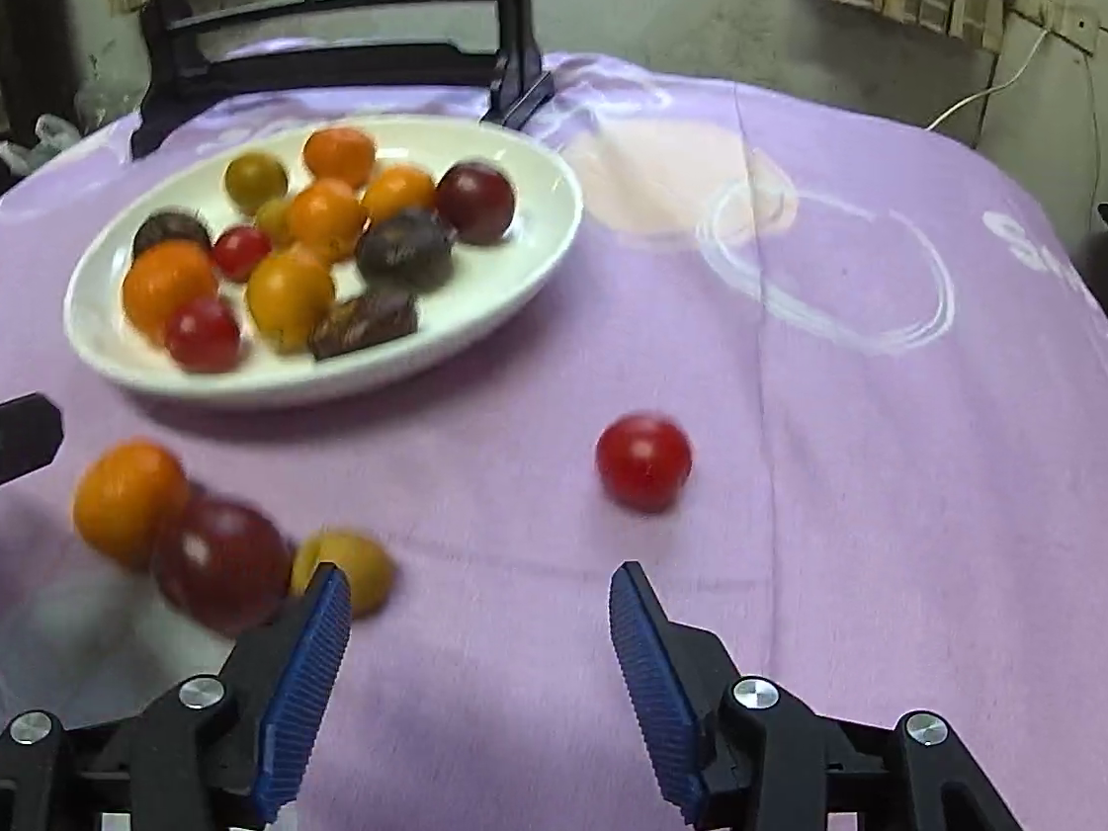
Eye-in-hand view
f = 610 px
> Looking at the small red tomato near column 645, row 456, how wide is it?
My estimate is 1.2in.
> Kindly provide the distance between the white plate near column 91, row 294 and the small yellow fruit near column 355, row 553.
Close to 8.1in.
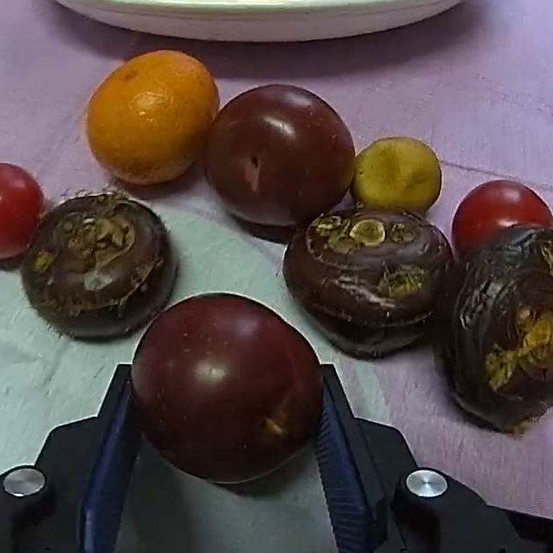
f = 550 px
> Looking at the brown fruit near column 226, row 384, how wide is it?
My estimate is 1.5in.
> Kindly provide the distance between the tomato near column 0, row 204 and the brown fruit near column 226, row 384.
Close to 3.4in.
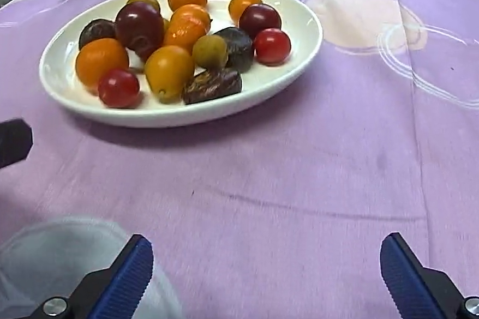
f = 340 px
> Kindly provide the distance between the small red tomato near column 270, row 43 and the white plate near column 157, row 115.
Close to 4.7in.
